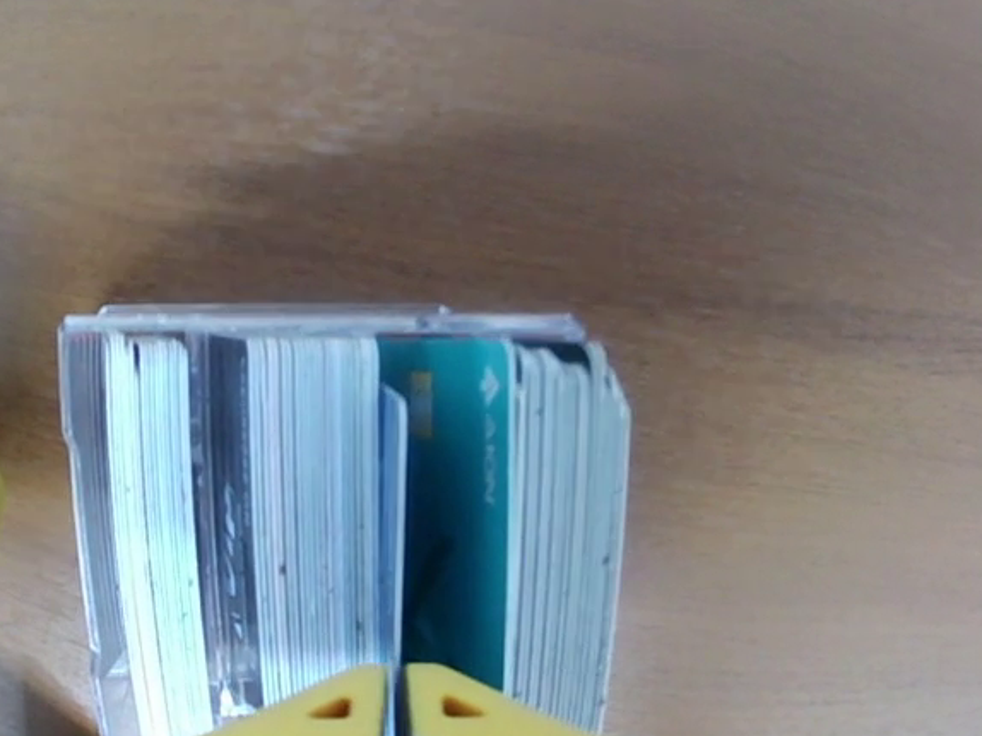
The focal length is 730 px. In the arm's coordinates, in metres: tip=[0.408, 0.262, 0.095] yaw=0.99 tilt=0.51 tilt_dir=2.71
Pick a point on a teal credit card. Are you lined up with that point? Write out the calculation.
Teal credit card: pixel (452, 382)
Where the gripper would land: (442, 626)
Offset right in the image ≈ 0.002 m
Offset up in the image ≈ 0.039 m
Image right, in the arm's axes = (cos(yaw), sin(yaw)) = (cos(0.99), sin(0.99)) = (0.549, 0.836)
Image up, in the arm's axes = (-sin(yaw), cos(yaw)) = (-0.836, 0.549)
Move = offset right × image right + offset up × image up = 0.002 × (0.549, 0.836) + 0.039 × (-0.836, 0.549) = (-0.032, 0.023) m
New position = tip + move = (0.408, 0.262) + (-0.032, 0.023) = (0.376, 0.285) m
Distance to move = √((-0.032)² + 0.023²) = 0.039 m
Lined up (within 0.02 m)? 0.039 ≥ 0.02, so no
